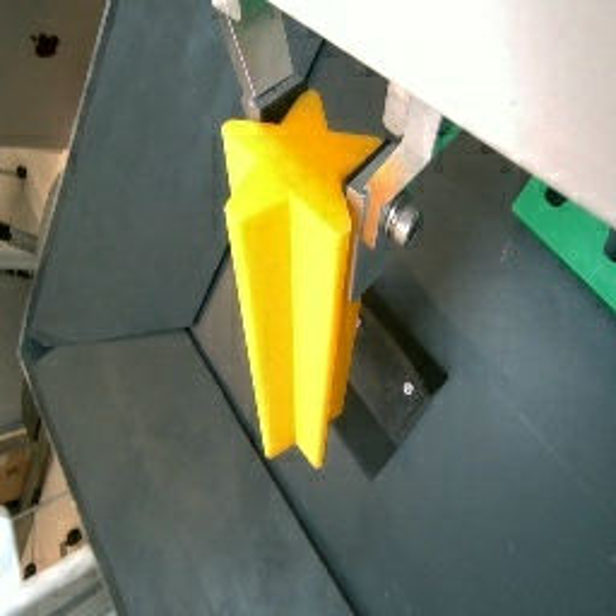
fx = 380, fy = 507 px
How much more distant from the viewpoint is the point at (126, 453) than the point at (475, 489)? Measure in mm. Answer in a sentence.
The range offset of the point at (126, 453) beyond the point at (475, 489) is 132 mm.
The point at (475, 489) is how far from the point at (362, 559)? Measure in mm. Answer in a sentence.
Going straight from the point at (362, 559) to the point at (475, 489) covers 145 mm.
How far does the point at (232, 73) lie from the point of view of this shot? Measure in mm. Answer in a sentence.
The picture puts the point at (232, 73) at a depth of 431 mm.
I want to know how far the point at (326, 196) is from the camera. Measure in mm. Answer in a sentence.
The point at (326, 196) is at a depth of 116 mm.
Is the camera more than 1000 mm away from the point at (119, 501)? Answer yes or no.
no
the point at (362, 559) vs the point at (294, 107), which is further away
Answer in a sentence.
As for the point at (362, 559) and the point at (294, 107), the farther away is the point at (362, 559).
